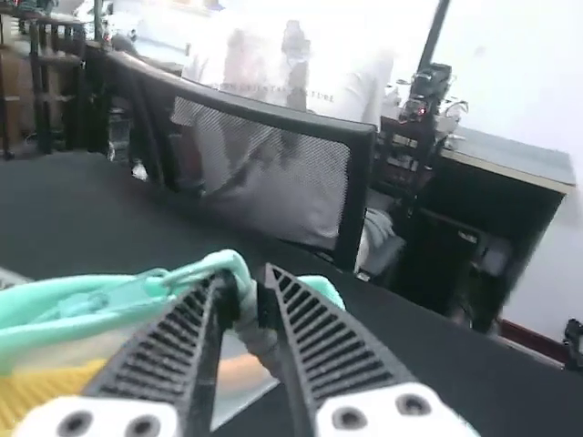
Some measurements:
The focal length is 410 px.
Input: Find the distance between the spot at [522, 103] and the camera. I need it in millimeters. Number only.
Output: 1463
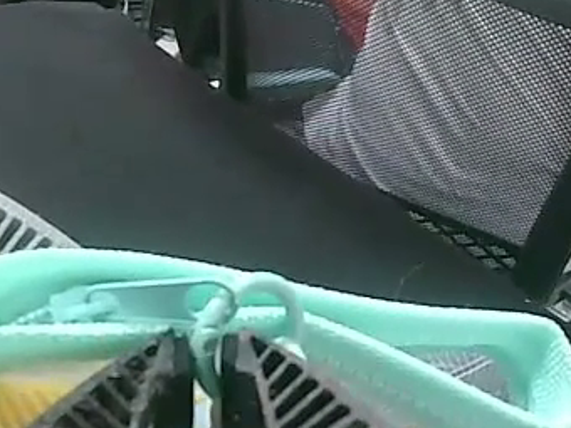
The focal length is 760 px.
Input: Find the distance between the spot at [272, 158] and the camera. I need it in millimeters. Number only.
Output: 584
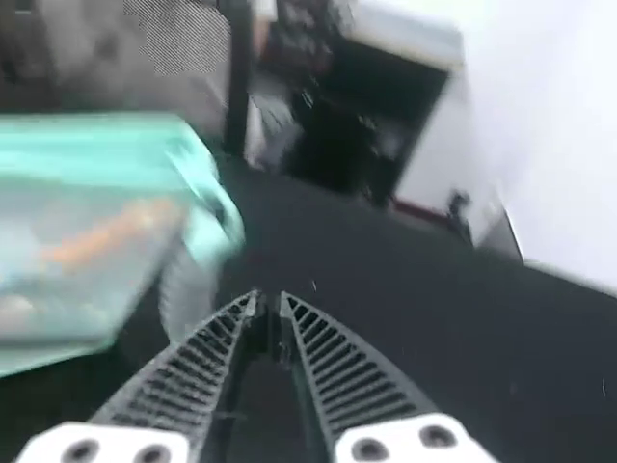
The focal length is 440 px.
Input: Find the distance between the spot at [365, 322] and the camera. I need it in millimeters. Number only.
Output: 346
